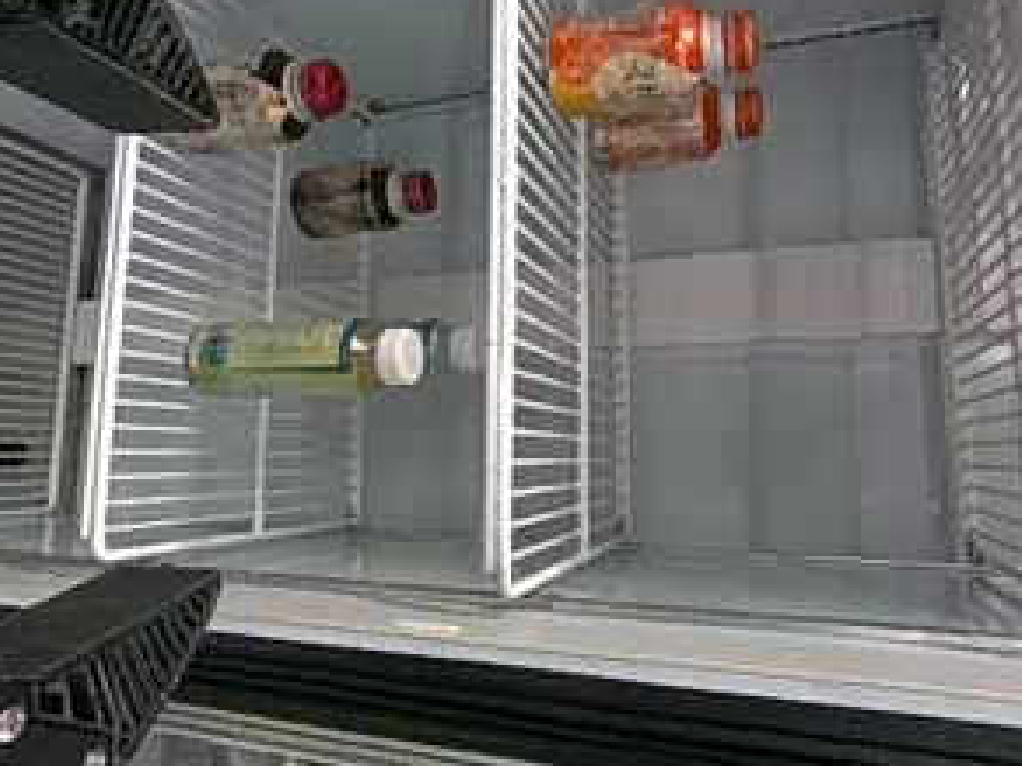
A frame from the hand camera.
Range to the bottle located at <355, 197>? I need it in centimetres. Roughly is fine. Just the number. 67
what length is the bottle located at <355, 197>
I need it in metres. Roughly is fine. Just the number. 0.13
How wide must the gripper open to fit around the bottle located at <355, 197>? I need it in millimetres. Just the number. 61
